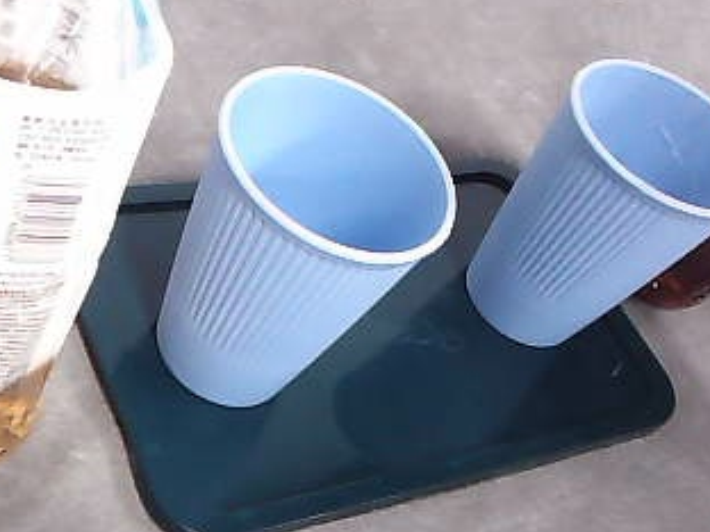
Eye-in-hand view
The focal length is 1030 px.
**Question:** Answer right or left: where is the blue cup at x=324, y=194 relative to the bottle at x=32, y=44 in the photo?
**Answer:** right

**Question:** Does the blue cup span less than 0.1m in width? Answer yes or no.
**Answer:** Yes.

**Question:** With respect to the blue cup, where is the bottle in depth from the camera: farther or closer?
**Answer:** closer

